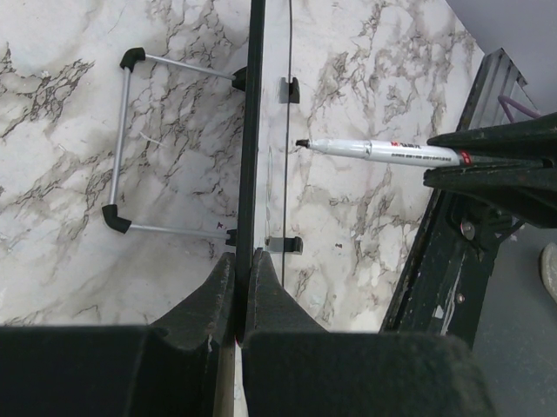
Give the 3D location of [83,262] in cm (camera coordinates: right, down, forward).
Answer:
(-13.9, 3.9, 26.2)

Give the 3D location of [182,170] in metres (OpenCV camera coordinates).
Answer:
(-0.082, -0.032, 0.319)

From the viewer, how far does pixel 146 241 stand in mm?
290

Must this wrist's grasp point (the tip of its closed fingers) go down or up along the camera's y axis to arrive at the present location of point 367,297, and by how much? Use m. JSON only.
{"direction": "down", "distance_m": 0.076}

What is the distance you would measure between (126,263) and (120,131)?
10.5cm

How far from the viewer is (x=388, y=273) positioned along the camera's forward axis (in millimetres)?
433

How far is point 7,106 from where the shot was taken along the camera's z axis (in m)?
0.256

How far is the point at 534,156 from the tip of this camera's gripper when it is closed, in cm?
13.7

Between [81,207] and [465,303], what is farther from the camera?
[465,303]

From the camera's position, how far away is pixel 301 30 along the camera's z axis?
0.440 meters

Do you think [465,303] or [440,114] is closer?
[465,303]

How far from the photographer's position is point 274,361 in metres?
0.032

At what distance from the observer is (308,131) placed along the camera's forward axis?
410 millimetres

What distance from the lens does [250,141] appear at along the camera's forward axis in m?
0.138

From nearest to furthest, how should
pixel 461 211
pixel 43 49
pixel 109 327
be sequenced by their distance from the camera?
pixel 109 327
pixel 43 49
pixel 461 211

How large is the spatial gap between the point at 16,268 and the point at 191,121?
0.585ft

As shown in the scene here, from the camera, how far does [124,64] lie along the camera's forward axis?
1.007 ft

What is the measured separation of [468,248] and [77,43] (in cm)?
51.1

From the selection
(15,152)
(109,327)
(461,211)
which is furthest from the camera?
(461,211)

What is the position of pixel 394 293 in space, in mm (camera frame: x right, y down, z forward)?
(132, 97, 432)

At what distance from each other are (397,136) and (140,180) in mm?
338

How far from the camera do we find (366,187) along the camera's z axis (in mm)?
443

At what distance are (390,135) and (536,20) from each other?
1.299ft

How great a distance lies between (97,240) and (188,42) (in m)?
0.202

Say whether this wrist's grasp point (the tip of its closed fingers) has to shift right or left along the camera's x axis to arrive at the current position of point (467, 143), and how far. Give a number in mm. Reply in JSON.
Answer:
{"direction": "right", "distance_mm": 102}

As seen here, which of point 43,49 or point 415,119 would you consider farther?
point 415,119

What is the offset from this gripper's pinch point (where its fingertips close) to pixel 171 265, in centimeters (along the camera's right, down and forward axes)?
(-7.3, 2.5, 14.8)
